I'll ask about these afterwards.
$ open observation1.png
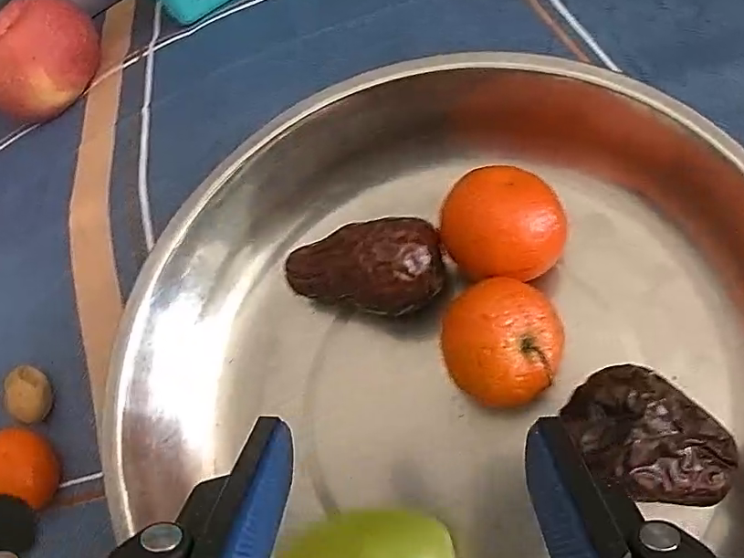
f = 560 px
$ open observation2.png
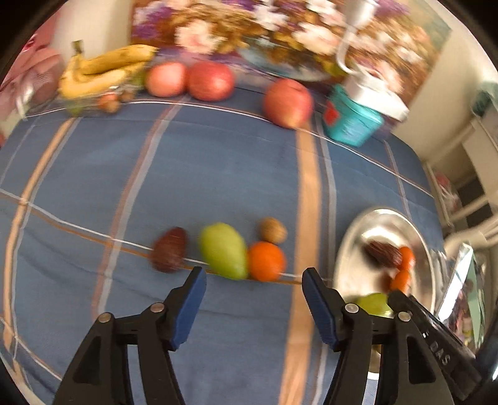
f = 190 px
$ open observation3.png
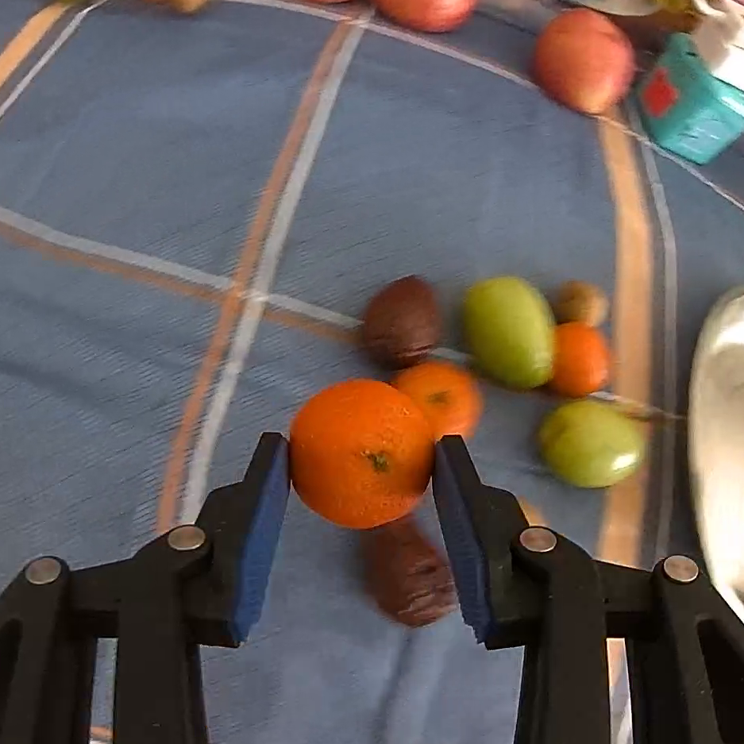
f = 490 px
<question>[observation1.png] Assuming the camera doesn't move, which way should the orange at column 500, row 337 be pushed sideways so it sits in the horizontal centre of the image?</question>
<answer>Left</answer>
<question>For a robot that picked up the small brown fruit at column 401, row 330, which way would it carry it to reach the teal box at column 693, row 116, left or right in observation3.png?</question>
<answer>Right</answer>
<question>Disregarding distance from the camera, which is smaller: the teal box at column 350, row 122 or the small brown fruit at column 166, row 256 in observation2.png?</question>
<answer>The small brown fruit</answer>
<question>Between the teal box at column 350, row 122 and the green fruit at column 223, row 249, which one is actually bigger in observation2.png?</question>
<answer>The teal box</answer>
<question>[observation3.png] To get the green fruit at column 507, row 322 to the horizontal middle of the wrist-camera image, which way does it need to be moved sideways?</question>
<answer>Left</answer>
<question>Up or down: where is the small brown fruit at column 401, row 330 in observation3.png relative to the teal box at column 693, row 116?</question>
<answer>Down</answer>
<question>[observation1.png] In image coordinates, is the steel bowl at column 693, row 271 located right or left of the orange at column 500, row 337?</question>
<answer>Right</answer>
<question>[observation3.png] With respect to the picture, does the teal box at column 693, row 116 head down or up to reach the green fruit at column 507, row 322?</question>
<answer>Down</answer>
